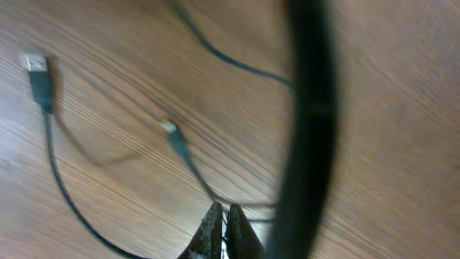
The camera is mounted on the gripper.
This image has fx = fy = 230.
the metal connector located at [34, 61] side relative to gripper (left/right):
left
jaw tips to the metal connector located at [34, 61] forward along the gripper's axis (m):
0.132
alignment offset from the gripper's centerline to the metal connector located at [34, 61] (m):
left 0.168, up 0.041
